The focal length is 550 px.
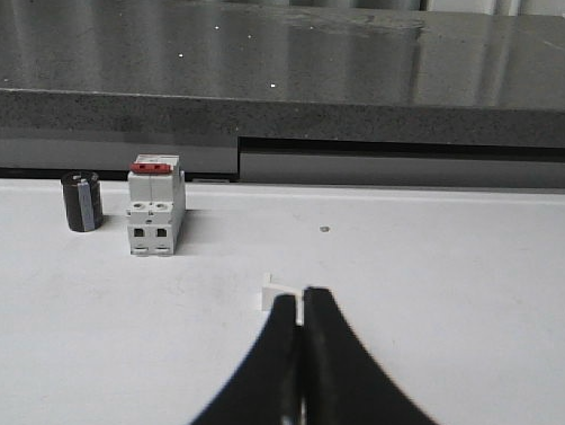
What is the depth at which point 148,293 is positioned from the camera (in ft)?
1.385

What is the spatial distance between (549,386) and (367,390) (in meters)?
0.331

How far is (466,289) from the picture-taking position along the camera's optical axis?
44.0cm

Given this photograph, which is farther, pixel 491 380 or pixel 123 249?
pixel 123 249

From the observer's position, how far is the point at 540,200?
579 millimetres

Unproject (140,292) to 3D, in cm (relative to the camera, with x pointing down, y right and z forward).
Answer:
(5.9, -10.6, 42.3)

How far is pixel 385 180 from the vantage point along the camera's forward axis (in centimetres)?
60.1

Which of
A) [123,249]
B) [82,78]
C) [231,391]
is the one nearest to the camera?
[231,391]

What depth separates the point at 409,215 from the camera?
540mm

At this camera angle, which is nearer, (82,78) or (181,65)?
(82,78)

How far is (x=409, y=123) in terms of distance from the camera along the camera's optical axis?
0.562 metres

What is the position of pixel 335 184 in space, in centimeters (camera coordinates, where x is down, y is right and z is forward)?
(-3.1, 5.8, 60.0)

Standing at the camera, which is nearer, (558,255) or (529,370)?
(529,370)

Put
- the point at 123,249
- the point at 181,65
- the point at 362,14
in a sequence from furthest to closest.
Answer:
the point at 362,14, the point at 181,65, the point at 123,249

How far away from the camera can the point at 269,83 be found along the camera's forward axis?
60.6 cm

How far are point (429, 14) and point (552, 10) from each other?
0.281 metres

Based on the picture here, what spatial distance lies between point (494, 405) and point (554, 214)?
28.1 centimetres

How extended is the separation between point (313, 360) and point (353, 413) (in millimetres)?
17

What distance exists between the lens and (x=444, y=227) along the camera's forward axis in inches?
20.60

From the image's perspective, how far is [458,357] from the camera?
14.77 inches

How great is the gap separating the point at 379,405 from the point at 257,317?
33.5 centimetres

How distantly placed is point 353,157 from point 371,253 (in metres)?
0.140

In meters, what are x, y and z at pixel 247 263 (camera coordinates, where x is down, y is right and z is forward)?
(0.042, -0.029, 0.461)
